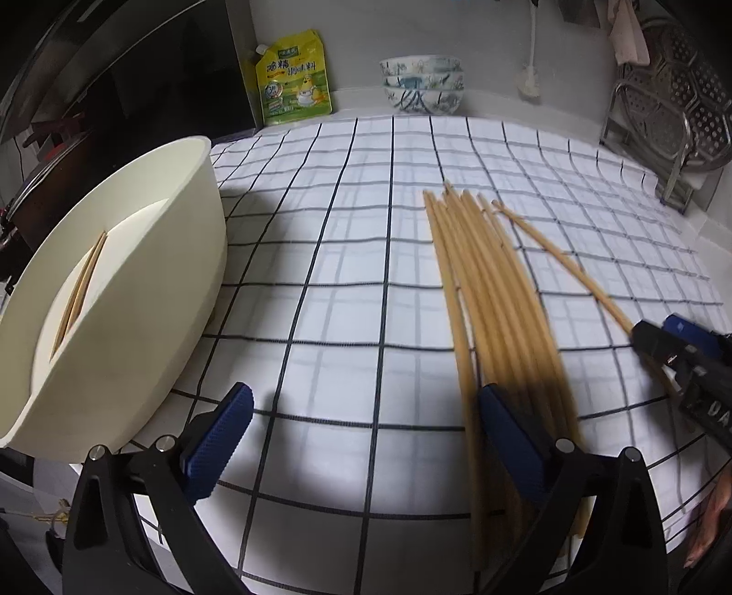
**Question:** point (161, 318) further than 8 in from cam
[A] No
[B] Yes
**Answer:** A

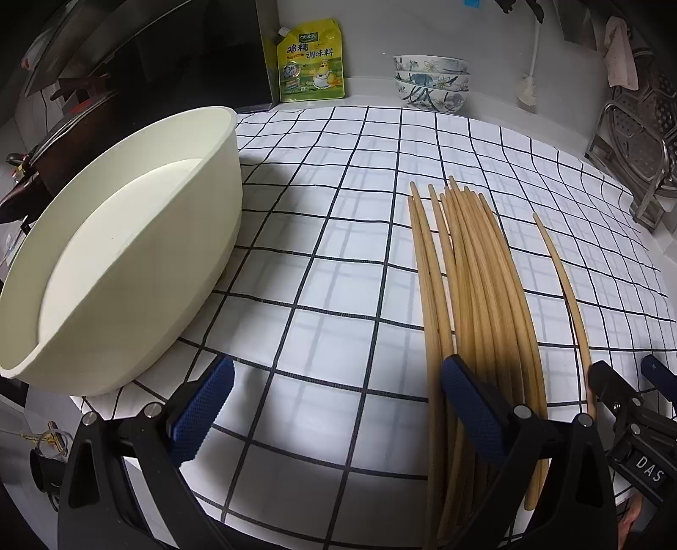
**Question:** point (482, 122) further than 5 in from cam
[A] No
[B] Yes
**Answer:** B

